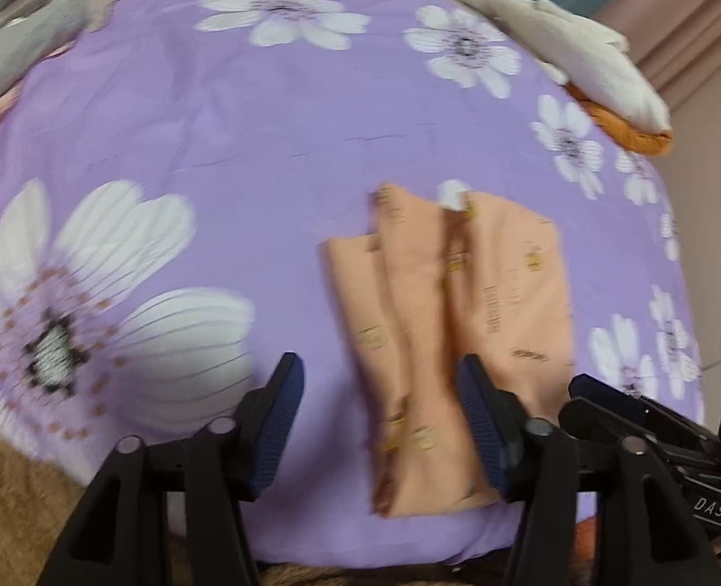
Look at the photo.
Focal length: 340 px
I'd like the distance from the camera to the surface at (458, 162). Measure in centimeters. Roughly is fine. 34 cm
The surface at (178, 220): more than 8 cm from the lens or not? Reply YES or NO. YES
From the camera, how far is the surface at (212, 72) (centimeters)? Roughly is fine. 25 cm
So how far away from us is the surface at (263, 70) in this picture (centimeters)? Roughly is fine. 28 cm
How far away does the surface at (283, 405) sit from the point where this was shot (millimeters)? 97 mm
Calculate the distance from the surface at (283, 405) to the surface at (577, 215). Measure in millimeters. 523 mm
